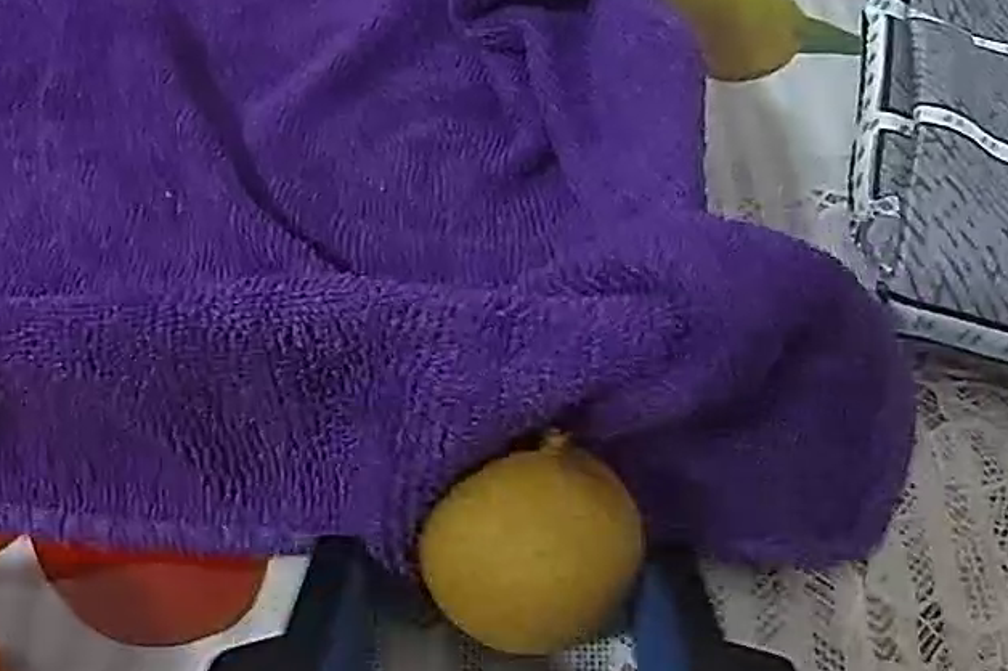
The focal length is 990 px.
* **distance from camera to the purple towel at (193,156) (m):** 0.170
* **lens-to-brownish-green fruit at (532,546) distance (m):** 0.106
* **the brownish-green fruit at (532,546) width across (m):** 0.025
